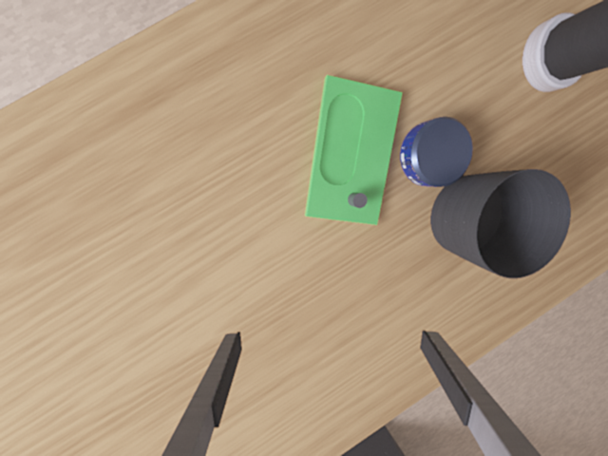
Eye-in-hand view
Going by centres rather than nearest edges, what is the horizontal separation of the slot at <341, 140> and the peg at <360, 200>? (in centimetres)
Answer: 7
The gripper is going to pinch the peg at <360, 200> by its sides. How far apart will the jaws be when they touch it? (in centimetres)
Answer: 2
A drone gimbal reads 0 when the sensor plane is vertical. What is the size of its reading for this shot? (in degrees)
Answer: 75
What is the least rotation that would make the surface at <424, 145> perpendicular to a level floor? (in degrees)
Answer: 90
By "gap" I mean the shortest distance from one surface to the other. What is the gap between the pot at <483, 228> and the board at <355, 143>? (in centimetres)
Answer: 8
